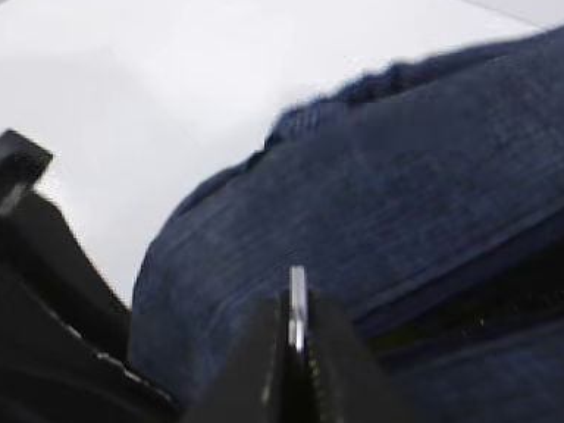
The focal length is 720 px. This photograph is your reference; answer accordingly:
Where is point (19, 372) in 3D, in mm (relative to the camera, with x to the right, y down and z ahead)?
(-67, 41, 189)

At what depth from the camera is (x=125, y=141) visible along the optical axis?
0.493 metres

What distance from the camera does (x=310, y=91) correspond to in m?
0.516

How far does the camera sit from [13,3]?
618 millimetres

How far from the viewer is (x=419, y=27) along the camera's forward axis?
55.8cm

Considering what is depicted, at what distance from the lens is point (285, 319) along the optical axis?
0.354 feet

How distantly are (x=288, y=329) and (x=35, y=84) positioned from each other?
1.594 feet

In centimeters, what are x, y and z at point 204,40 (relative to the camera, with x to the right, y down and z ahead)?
(-6.1, -13.5, 56.6)

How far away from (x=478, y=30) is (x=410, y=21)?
5.3cm

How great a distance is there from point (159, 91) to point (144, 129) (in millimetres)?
41

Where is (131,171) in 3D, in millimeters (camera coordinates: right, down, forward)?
(-99, -27, 474)

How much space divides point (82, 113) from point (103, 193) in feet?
0.273

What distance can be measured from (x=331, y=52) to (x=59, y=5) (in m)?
0.240

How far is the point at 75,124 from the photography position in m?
0.509

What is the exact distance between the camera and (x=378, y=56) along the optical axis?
21.14 inches

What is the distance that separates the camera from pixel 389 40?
550 mm

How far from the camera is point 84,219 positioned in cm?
44.7

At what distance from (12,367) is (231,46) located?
1.337 ft
